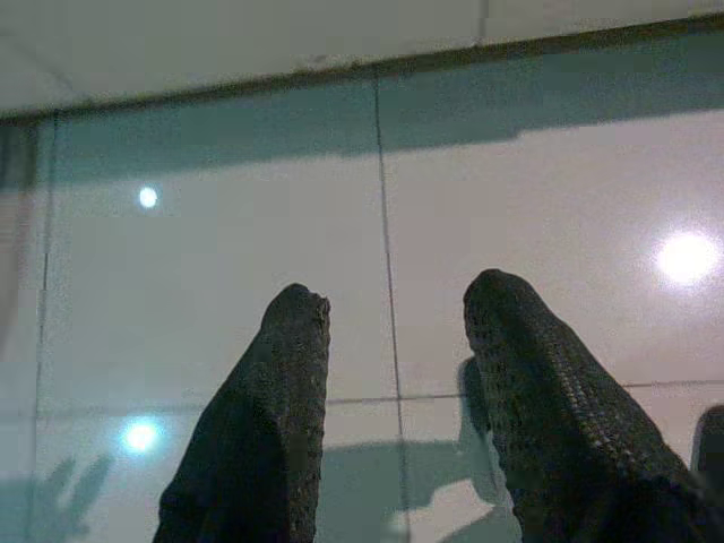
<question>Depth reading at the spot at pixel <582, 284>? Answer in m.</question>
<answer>0.612 m</answer>
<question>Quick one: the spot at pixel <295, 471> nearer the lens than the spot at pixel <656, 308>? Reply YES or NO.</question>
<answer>YES</answer>
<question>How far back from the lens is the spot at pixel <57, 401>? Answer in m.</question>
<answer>0.664 m</answer>
